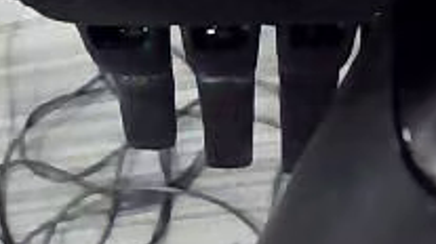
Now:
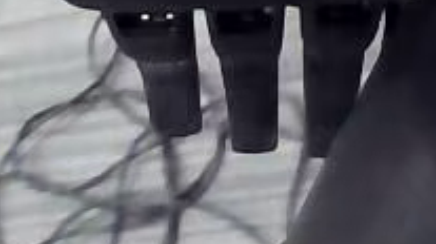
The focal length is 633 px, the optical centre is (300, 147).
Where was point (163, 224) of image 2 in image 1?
[156, 208]
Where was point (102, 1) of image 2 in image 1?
on the gripper
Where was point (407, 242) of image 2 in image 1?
moved
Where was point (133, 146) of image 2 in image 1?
hidden
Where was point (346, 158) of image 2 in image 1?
on the gripper
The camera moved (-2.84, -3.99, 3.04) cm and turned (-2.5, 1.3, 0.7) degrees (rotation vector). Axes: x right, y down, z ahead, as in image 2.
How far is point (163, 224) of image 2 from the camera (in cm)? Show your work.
Same point in image 1: (156, 208)
Lens distortion: small
Corrected for the turn = (156, 208) rotated by (2.5, -1.3, -0.7) degrees = (142, 182)
Disparity in y = 182 − 224 = -42 px
Pixels from centre = 182 − 147 = 35 px
Depth = (focal length × move down − pixels from centre × move ahead) / disparity = (633 × (-3.99) − 35 × 3.04) / (-42) = (-2525.67 − 106.4) / (-42) = -2632.07 / (-42) = 62.7 cm
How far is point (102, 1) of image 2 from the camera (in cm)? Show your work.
Same point in image 1: it moves with the camera, so can't triangulate
Depth ≈ 8.3 cm
